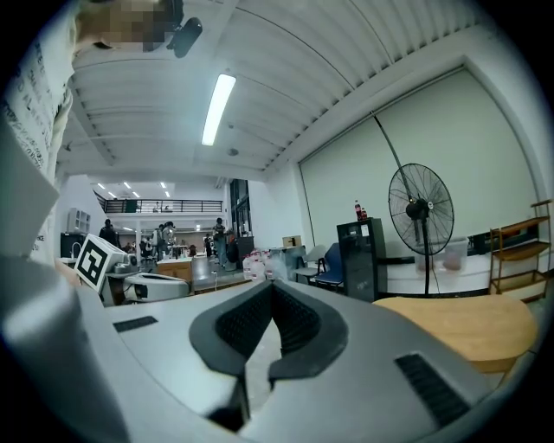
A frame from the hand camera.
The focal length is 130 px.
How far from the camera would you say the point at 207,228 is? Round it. 5.42 m
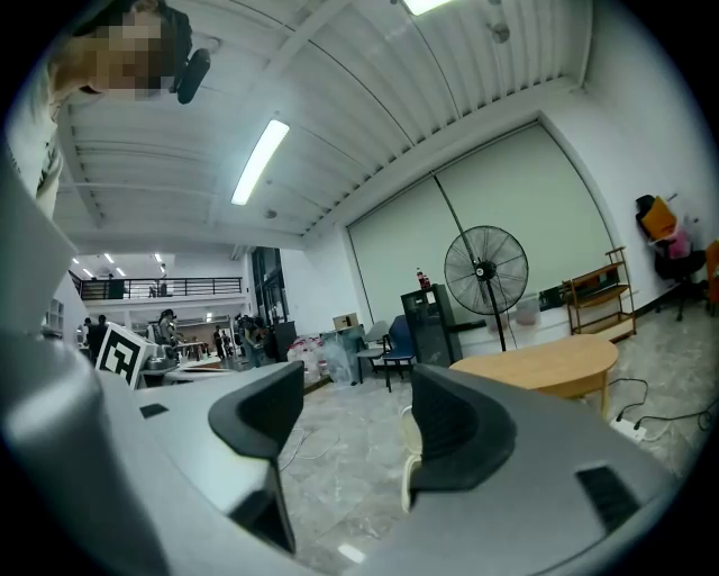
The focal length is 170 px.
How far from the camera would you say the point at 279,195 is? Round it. 2.27 m
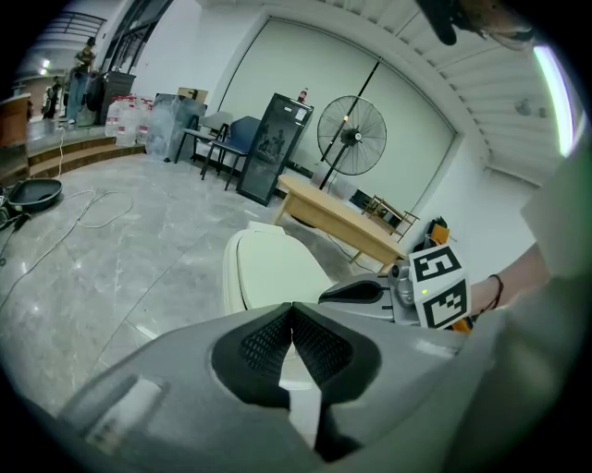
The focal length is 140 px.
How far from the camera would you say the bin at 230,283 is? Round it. 0.20 m
